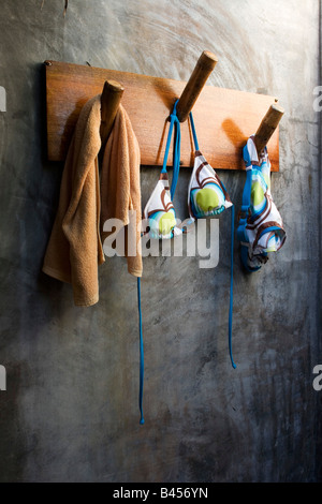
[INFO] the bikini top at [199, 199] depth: 100.9 cm
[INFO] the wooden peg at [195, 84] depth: 95.2 cm
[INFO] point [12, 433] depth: 93.6 cm
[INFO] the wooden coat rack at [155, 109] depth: 99.8 cm
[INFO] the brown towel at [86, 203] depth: 87.0 cm
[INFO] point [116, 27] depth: 98.2 cm
